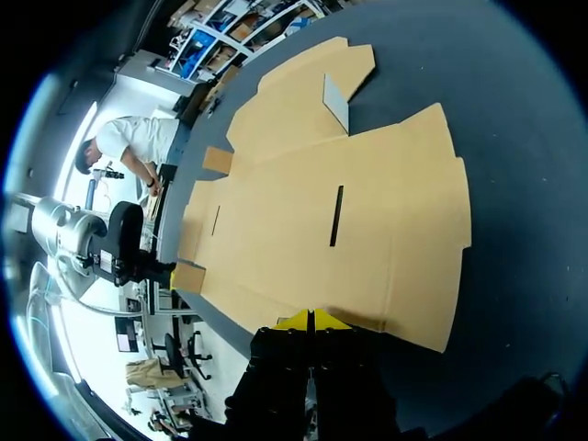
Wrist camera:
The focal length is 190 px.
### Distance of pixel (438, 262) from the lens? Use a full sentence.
Pixel (438, 262) sits 8.6 centimetres from the camera.

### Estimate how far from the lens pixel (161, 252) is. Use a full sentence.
Along the camera's viewing axis, pixel (161, 252) is 54.8 centimetres out.

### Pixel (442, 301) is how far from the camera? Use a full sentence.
Pixel (442, 301) is at a depth of 8.1 centimetres.

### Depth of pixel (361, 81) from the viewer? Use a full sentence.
Pixel (361, 81) lies at roughly 13.7 centimetres from the camera.

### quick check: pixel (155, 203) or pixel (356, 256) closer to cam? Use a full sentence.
Between pixel (356, 256) and pixel (155, 203), the nearer to the camera turns out to be pixel (356, 256).

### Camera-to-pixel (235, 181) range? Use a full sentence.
Pixel (235, 181) lies at roughly 23.7 centimetres from the camera.

